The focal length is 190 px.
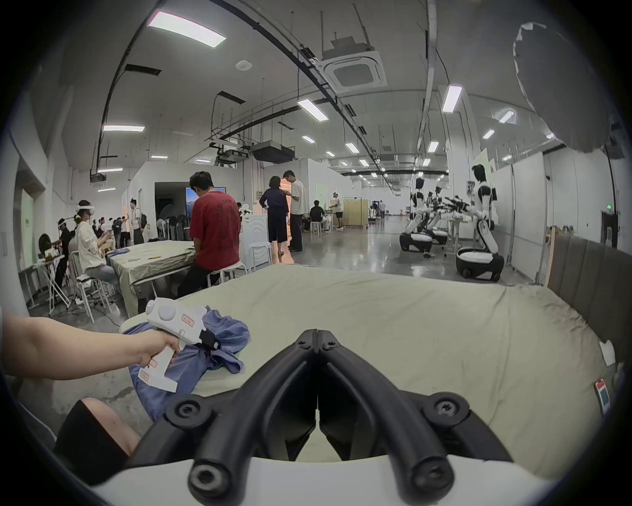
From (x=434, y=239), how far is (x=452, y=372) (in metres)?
4.870

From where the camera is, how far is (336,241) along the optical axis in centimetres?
529.5

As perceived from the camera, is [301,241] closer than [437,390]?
No

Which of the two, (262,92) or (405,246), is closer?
(405,246)

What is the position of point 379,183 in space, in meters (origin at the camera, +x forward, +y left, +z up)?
(7.655, -2.805, 3.075)

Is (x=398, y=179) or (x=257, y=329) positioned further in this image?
(x=398, y=179)

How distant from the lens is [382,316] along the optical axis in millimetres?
638

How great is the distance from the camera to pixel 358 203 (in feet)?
24.314

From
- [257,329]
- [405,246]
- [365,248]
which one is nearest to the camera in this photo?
[257,329]

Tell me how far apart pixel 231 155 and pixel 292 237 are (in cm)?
530.7

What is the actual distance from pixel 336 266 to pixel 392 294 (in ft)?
7.276

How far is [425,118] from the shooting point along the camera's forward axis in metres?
4.784

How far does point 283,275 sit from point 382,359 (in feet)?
2.711

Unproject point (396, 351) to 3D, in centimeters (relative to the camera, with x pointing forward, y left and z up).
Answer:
(45.0, -22.8, -27.7)

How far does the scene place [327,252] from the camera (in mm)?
4004

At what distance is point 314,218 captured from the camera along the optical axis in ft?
22.149

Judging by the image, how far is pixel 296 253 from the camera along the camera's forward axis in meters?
4.020

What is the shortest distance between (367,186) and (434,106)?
4.473m

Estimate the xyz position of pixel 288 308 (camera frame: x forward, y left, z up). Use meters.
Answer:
(0.737, 0.109, -0.225)

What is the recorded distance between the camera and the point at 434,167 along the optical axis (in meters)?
6.660

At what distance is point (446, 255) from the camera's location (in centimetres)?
316.5

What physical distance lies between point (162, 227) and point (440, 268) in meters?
7.644

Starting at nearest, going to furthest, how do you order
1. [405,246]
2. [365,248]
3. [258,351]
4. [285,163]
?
[258,351] → [405,246] → [365,248] → [285,163]
